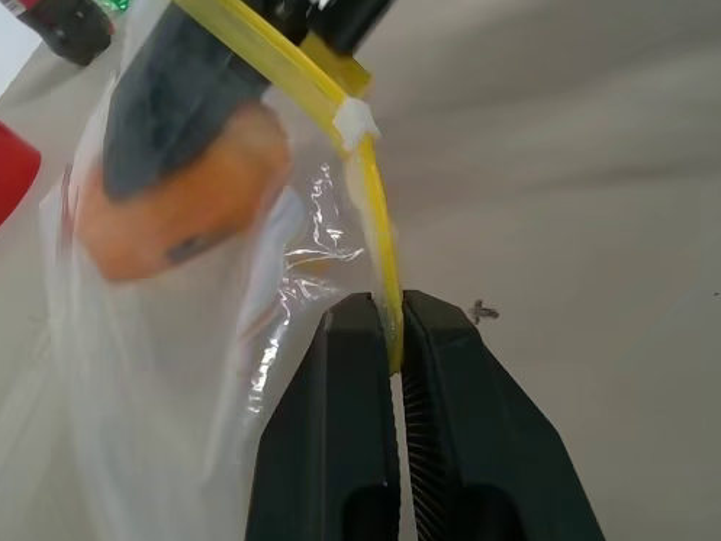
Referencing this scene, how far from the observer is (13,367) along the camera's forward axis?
27.9 cm

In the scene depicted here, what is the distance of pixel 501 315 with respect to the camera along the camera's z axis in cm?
16.0

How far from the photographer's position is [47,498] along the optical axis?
21.4 cm

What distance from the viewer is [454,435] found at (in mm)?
65

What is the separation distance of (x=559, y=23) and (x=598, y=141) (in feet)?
0.212

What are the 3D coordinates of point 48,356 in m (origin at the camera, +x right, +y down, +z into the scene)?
(-0.149, 0.041, 0.266)

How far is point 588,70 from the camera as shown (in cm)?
19.4

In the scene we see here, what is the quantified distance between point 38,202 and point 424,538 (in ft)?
1.331

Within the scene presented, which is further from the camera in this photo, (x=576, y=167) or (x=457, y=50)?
(x=457, y=50)

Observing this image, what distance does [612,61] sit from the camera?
191mm

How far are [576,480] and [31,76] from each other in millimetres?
691

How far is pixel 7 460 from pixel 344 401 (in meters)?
0.239

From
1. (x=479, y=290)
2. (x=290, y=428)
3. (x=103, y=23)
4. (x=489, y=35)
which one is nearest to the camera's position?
(x=290, y=428)

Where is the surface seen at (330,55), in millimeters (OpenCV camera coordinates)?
(-7, -51, 134)

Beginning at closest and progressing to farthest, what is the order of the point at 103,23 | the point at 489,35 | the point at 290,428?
the point at 290,428
the point at 489,35
the point at 103,23

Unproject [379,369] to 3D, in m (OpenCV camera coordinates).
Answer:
(0.002, 0.013, 0.073)

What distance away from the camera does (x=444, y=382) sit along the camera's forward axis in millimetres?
71

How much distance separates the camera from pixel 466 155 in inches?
7.80

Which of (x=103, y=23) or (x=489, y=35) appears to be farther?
(x=103, y=23)

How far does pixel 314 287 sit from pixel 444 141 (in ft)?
0.285

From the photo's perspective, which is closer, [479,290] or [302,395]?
[302,395]

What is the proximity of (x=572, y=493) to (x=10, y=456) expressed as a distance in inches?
10.10

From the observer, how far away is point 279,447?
0.065 meters
